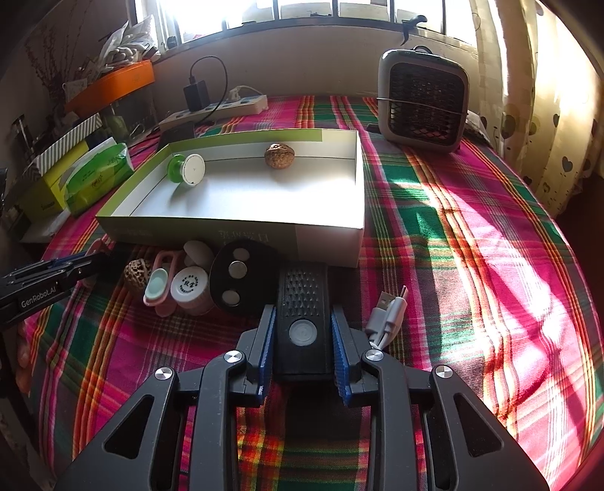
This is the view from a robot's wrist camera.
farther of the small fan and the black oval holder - the small fan
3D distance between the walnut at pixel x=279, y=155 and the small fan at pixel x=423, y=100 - 7.4 inches
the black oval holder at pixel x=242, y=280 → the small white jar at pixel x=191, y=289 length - 1.3 inches
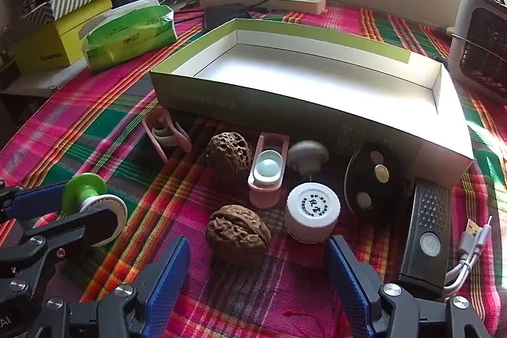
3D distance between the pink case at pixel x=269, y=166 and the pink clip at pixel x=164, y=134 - 3.3 inches
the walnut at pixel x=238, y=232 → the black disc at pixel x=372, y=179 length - 3.0 inches
